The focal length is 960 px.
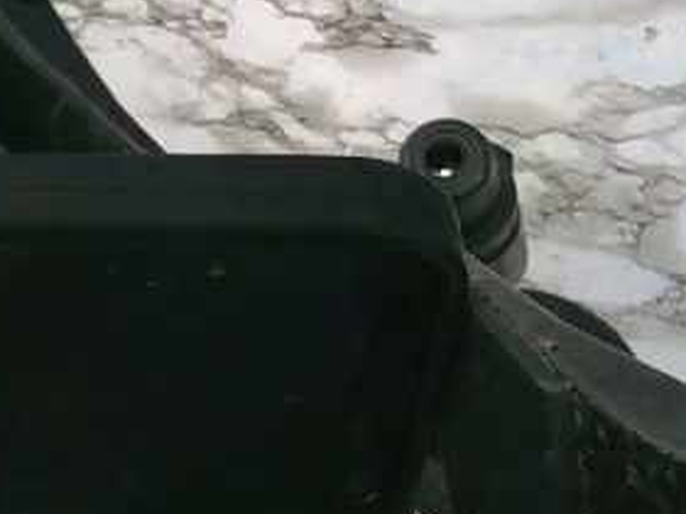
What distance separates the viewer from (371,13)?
523 mm

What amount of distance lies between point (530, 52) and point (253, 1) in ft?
0.527

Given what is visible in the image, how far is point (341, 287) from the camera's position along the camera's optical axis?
11.6 centimetres

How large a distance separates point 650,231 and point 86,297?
374mm

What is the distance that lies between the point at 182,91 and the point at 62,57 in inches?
13.22

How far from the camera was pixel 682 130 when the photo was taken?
0.461 meters

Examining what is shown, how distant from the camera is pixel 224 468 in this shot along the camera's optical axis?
5.77 inches

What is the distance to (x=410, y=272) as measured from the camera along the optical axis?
11.4 cm

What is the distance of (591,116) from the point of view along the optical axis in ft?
1.552

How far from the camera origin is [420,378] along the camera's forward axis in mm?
131

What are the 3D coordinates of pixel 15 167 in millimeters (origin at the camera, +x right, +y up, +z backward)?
(-38, 10, -107)

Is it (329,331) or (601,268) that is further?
(601,268)

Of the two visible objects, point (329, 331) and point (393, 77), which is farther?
point (393, 77)

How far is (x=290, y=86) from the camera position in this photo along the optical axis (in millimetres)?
519

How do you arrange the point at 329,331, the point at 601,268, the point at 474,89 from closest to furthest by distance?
the point at 329,331 → the point at 601,268 → the point at 474,89

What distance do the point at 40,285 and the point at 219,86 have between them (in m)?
0.431

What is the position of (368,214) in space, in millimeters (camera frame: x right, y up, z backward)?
(3, 5, -109)

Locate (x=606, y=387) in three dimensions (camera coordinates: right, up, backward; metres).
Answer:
(0.024, -0.012, -0.093)

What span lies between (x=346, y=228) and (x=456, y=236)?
0.56 inches

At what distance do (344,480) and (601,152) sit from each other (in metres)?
0.347

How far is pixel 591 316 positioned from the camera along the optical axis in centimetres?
44.2

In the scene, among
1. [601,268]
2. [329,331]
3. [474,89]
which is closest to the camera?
[329,331]

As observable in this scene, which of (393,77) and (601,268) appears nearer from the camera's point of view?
(601,268)
